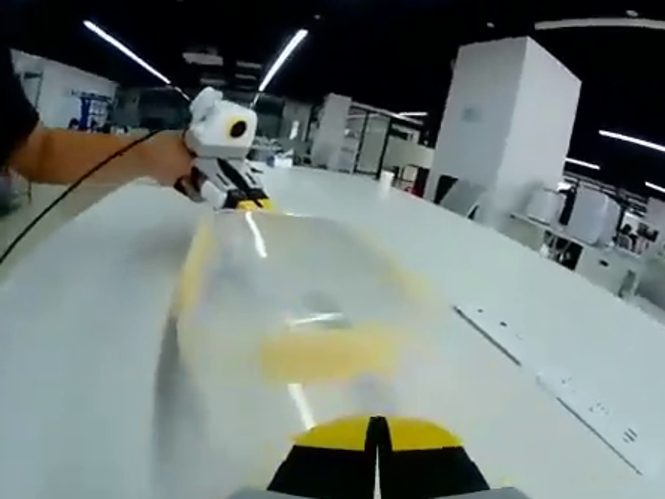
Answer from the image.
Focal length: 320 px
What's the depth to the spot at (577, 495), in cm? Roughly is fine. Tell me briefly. From the viewpoint of this photo, the spot at (577, 495) is 11 centimeters away.
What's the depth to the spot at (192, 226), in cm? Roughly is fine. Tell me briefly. From the viewpoint of this photo, the spot at (192, 226) is 49 centimeters away.
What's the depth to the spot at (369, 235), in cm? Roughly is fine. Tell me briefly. From the viewpoint of this photo, the spot at (369, 235) is 61 centimeters away.
